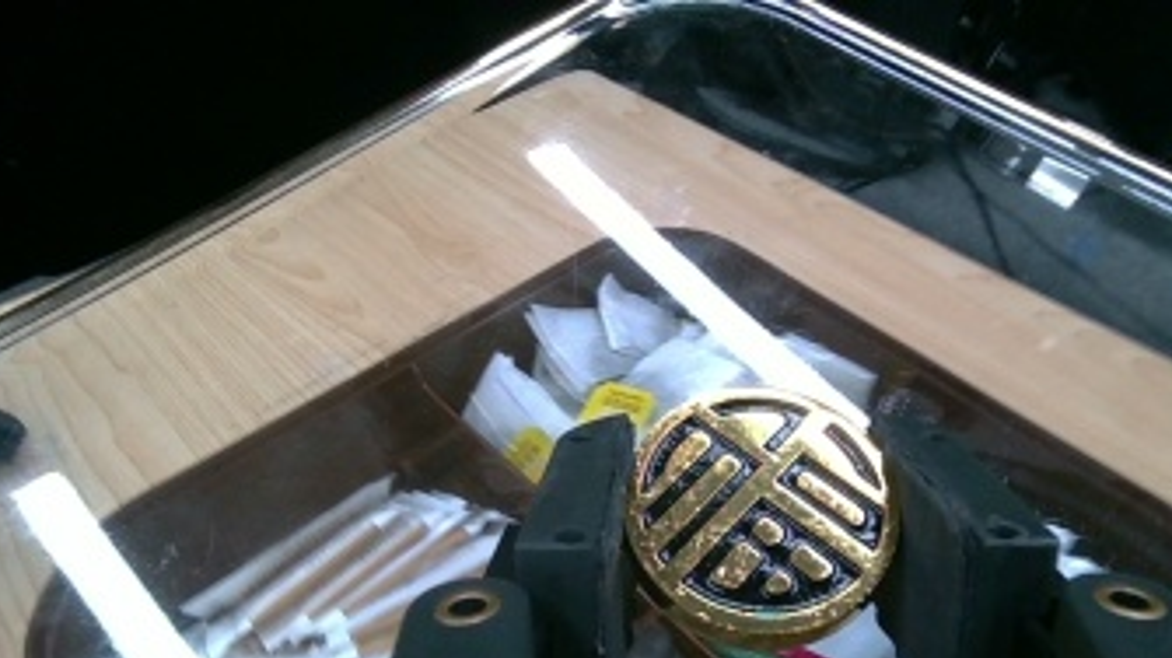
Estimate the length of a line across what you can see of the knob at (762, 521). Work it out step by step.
True span ≈ 3.3 cm
Opposite edges: (762, 390), (762, 642)
Apparent span = 642 - 390 = 252 px
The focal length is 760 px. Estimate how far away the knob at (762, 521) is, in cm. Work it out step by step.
Distance from the camera = focal length * true span / apparent span = 760 * 3.3 / 252 = 10.0 cm
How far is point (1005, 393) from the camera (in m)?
0.340
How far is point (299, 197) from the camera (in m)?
0.422
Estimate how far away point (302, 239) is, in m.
0.397
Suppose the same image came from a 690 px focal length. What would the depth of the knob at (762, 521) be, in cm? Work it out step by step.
Distance from the camera = focal length * true span / apparent span = 690 * 3.3 / 252 = 9.0 cm
